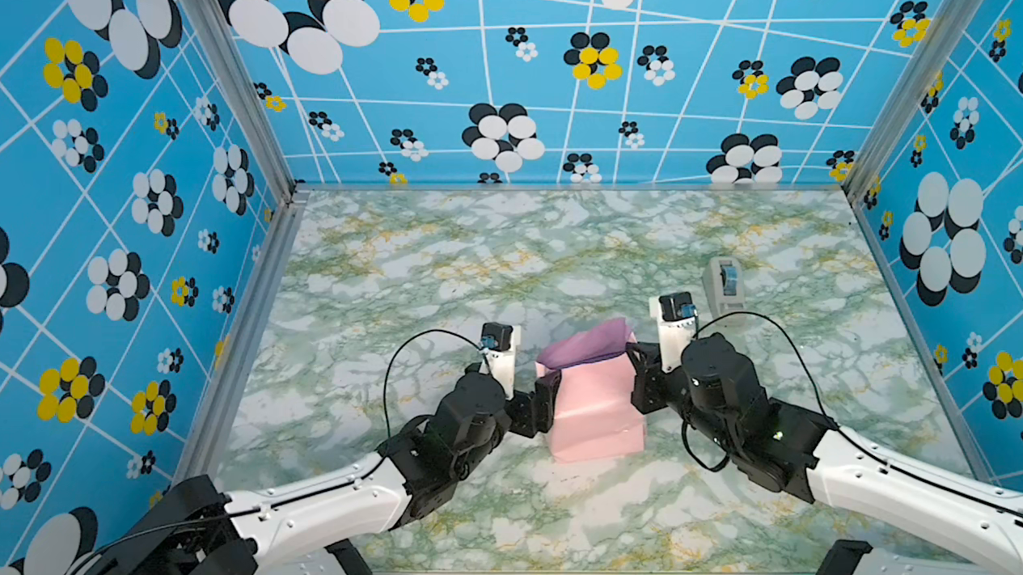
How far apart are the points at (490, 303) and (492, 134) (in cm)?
34.2
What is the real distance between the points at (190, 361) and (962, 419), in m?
1.24
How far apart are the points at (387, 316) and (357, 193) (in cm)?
30.9
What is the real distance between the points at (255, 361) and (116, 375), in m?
0.22
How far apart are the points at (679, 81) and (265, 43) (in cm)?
72.9
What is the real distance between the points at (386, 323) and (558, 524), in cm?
43.4
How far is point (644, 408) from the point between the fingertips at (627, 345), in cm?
11.2
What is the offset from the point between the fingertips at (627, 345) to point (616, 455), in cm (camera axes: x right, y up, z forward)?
-0.7, -17.3, 6.2
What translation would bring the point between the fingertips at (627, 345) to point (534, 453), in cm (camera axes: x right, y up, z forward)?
-12.7, -17.5, 7.9
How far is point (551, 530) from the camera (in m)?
0.82
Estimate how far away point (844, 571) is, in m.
0.65
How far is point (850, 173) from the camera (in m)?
1.23
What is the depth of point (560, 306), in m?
1.05
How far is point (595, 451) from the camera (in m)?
0.87
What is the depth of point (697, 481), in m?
0.86
